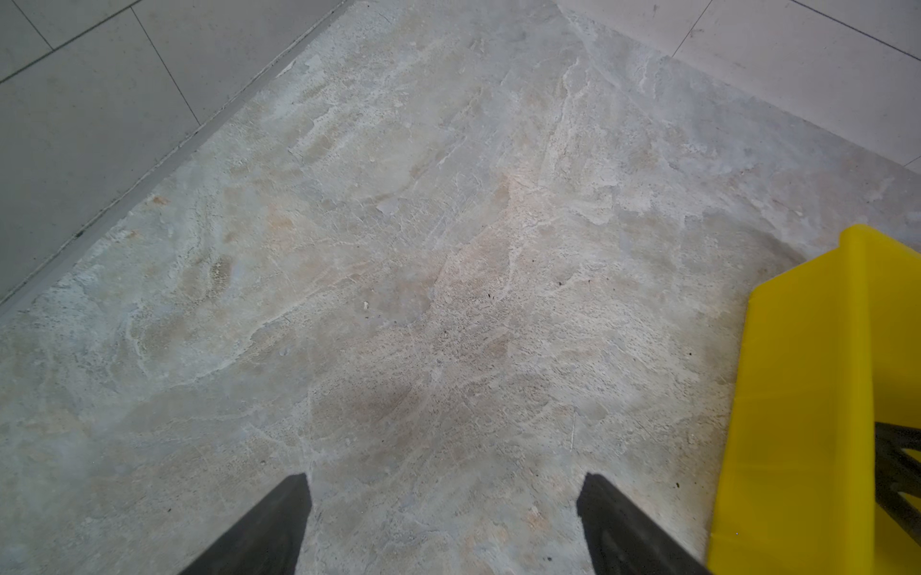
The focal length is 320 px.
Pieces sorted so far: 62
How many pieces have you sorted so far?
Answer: 62 pieces
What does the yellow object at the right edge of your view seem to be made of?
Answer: Plastic
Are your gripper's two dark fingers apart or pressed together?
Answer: Apart
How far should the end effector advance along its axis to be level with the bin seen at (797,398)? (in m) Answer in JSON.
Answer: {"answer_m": 0.083}
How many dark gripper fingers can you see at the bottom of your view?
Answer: You can see two dark gripper fingers.
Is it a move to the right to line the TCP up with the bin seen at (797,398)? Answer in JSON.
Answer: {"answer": true}
